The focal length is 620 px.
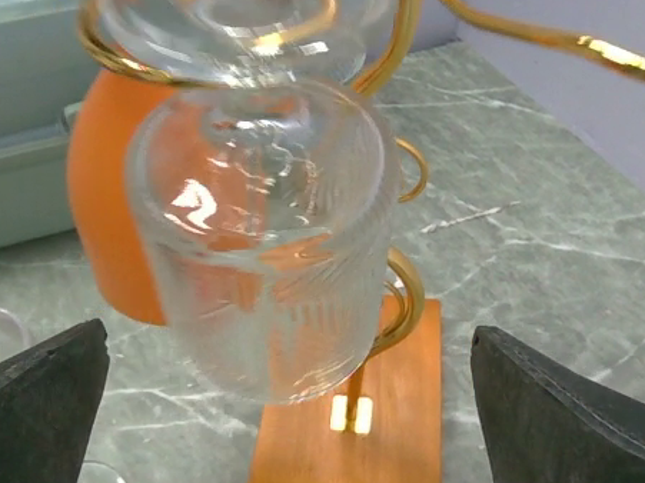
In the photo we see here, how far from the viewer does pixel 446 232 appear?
22.21 inches

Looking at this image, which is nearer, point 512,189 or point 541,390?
point 541,390

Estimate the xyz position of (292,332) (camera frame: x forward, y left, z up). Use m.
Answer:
(0.137, 0.007, -0.020)

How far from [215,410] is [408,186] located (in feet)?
0.950

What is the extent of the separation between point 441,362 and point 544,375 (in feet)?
1.143

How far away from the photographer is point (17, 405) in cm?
10.4

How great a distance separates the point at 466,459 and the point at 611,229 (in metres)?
0.275

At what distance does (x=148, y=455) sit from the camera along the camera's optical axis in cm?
41.4

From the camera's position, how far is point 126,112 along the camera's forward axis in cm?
21.2

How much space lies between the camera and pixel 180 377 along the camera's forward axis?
0.456 meters

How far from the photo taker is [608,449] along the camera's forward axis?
0.264 ft

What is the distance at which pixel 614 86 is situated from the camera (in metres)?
0.612

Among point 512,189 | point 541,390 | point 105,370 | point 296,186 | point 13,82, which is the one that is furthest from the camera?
point 512,189

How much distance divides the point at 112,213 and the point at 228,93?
124mm

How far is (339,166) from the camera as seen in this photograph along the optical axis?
12.6cm

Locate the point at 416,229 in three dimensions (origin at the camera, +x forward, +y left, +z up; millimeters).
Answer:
(566, -85, 11)

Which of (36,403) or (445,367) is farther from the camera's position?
(445,367)
